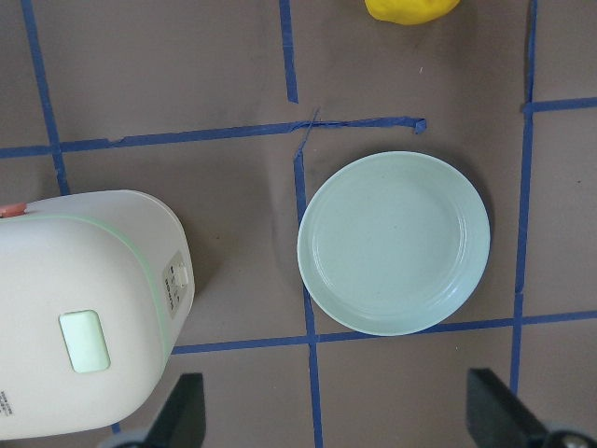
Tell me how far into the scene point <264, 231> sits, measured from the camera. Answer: About 0.465 meters
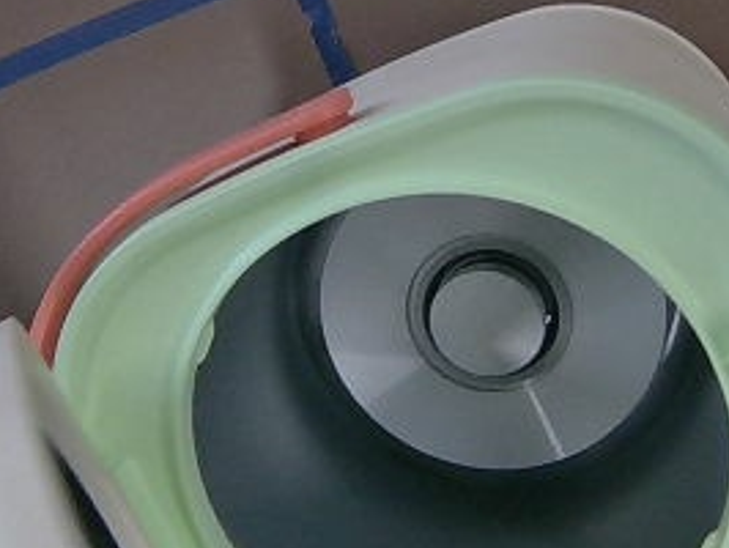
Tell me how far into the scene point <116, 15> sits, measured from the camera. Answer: About 0.452 meters
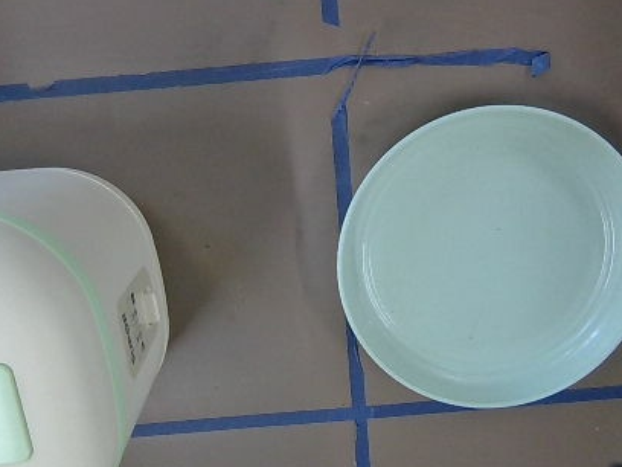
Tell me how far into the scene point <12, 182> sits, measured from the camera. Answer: About 0.374 meters
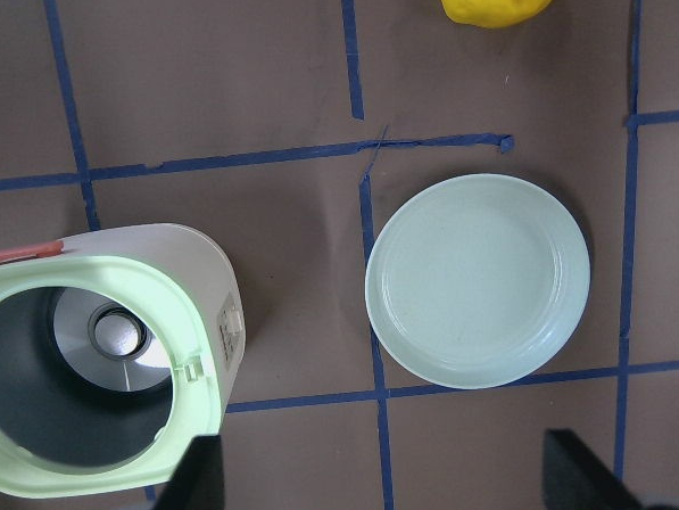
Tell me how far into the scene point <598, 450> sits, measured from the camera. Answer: About 0.536 meters
